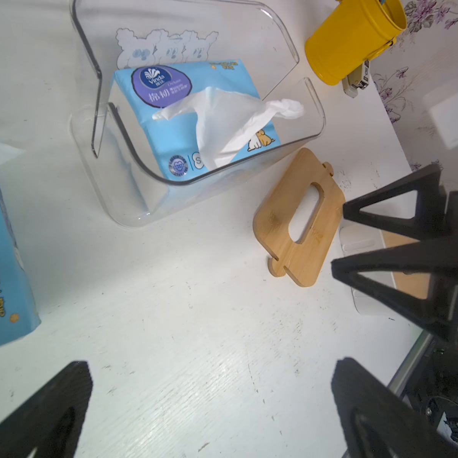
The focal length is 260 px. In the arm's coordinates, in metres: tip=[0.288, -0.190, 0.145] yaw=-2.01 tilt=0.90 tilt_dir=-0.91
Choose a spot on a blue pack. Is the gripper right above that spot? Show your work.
Blue pack: pixel (155, 86)
Where the gripper would land: (130, 339)
Offset right in the image ~ -0.012 m, ignoring height (the point only appears right of the landing spot because of the viewpoint)
Offset up in the image ~ 0.174 m
Image right, in the arm's axes = (cos(yaw), sin(yaw)) = (cos(-2.01), sin(-2.01)) = (-0.425, -0.905)
Image up, in the arm's axes = (-sin(yaw), cos(yaw)) = (0.905, -0.425)
Move = offset right * image right + offset up * image up = -0.012 * (-0.425, -0.905) + 0.174 * (0.905, -0.425) = (0.163, -0.063) m
Target = tip + move = (0.288, -0.190) + (0.163, -0.063) = (0.451, -0.253) m
Length of the move = sqrt(0.163**2 + (-0.063)**2) = 0.175 m
Lined up (within 0.02 m)? 0.175 >= 0.02, so no
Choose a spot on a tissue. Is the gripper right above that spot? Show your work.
Tissue: pixel (234, 115)
Where the gripper would land: (130, 339)
Offset right in the image ~ 0.041 m
Offset up in the image ~ 0.150 m
Image right, in the arm's axes = (cos(yaw), sin(yaw)) = (cos(-2.01), sin(-2.01)) = (-0.425, -0.905)
Image up, in the arm's axes = (-sin(yaw), cos(yaw)) = (0.905, -0.425)
Move = offset right * image right + offset up * image up = 0.041 * (-0.425, -0.905) + 0.150 * (0.905, -0.425) = (0.118, -0.101) m
Target = tip + move = (0.288, -0.190) + (0.118, -0.101) = (0.406, -0.291) m
Length of the move = sqrt(0.118**2 + (-0.101)**2) = 0.155 m
Lined up (within 0.02 m)? 0.155 >= 0.02, so no
